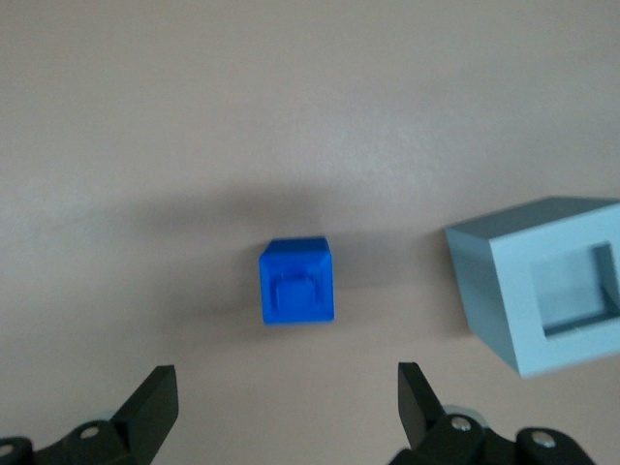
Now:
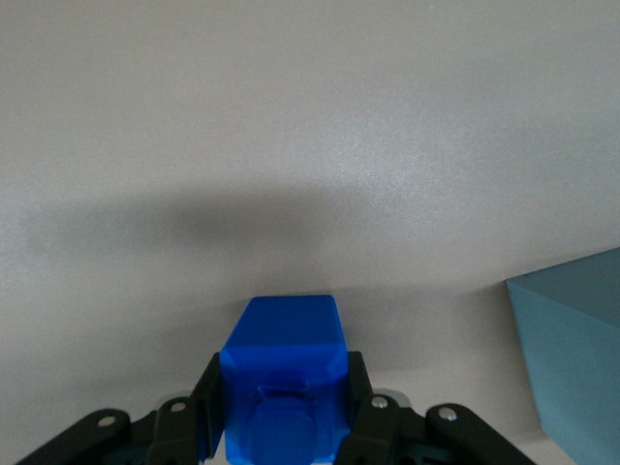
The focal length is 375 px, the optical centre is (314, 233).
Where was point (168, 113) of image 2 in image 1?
[217, 116]
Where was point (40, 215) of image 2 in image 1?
[132, 185]
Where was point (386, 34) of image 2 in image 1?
[362, 62]
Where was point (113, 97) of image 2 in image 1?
[181, 105]
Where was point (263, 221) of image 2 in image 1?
[281, 188]
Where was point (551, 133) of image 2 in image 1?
[474, 127]
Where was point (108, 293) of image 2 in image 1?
[178, 236]
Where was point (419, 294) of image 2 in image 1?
[386, 236]
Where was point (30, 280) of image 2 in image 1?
[126, 228]
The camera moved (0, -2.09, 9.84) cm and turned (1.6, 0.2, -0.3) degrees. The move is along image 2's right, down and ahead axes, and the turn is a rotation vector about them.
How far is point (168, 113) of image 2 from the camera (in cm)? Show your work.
Match in image 1: (217, 116)
Lens distortion: small
With the camera's turn undone = (217, 116) rotated by (-1.6, -0.2, 0.3) degrees = (217, 127)
Disparity in x = 217 − 168 = 49 px
Pixels from centre = 217 − 314 = -97 px
Depth = (focal length × move right − pixels from centre × move ahead) / disparity = (375 × 0 − (-97) × 9.84) / 49 = (0 − (-954.48)) / 49 = 954.48 / 49 = 19.5 cm
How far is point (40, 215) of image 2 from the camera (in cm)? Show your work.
Match in image 1: (132, 185)
Lens distortion: small
With the camera's turn undone = (132, 185) rotated by (-1.6, -0.2, 0.3) degrees = (131, 195)
Disparity in x = 131 − 40 = 91 px
Pixels from centre = 131 − 314 = -183 px
Depth = (focal length × move right − pixels from centre × move ahead) / disparity = (375 × 0 − (-183) × 9.84) / 91 = (0 − (-1800.72)) / 91 = 1800.72 / 91 = 19.8 cm
